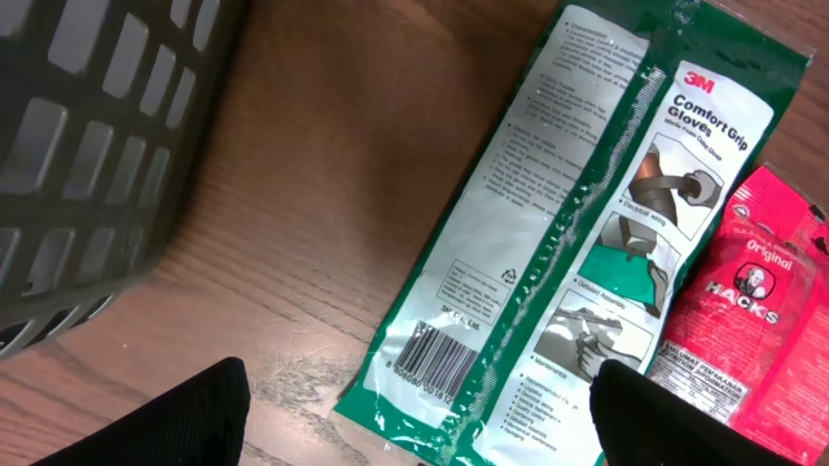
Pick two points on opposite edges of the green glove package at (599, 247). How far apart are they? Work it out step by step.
Real size ~ 12.7 cm
Edge pixels: (468, 177), (675, 288)
Size in the image = sqrt((675 - 468)**2 + (288 - 177)**2) = 235 px
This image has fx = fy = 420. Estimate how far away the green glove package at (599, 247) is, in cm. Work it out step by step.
Distance = focal length * real size / size in the image = 420 * 12.7 / 235 = 22.7 cm
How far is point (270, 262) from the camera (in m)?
0.236
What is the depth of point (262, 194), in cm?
23.6
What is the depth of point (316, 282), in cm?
23.6
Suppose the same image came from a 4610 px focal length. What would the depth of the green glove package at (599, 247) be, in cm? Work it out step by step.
Distance = focal length * real size / size in the image = 4610 * 12.7 / 235 = 249.1 cm
